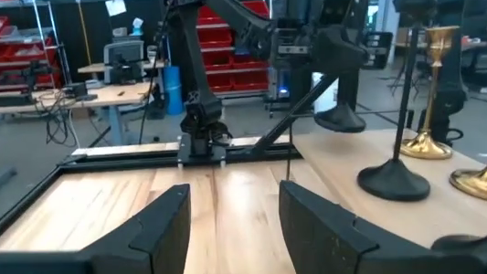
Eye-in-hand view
[request] What's the distance from the claw tips to the brass candle stick holder @ (419, 147) in centimetres? Number only.
[reply] 39.7
